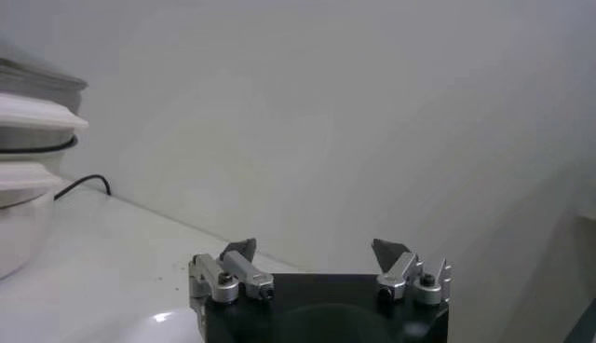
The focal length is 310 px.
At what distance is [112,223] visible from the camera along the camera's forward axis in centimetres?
51.6

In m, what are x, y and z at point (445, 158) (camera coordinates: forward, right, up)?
(0.533, 0.253, 0.024)

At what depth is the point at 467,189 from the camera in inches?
20.95

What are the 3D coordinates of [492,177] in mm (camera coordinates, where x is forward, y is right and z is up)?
(524, 330, -8)

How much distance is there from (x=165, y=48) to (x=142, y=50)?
4.8 centimetres

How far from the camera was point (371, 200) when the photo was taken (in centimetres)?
55.9

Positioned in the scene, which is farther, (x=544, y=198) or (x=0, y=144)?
(x=544, y=198)

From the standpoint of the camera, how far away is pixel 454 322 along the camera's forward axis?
558mm

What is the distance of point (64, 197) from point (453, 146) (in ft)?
2.313

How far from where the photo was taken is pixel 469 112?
520 millimetres

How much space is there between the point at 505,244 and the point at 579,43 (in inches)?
13.67

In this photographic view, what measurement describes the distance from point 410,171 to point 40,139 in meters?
0.513

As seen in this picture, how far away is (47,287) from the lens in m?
0.329

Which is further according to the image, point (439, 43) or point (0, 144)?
point (439, 43)

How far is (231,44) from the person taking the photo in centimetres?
57.7

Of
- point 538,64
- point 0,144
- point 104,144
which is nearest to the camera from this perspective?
point 0,144

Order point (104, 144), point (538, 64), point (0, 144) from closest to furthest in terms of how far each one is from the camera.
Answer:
point (0, 144) → point (538, 64) → point (104, 144)

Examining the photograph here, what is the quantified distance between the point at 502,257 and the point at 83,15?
3.037ft

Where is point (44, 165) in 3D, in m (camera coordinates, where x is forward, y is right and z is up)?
(0.291, -0.248, 0.007)

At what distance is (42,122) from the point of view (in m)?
0.248

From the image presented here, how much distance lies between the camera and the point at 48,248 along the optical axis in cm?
39.4

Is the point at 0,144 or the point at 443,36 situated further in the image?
the point at 443,36

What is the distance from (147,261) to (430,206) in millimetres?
471
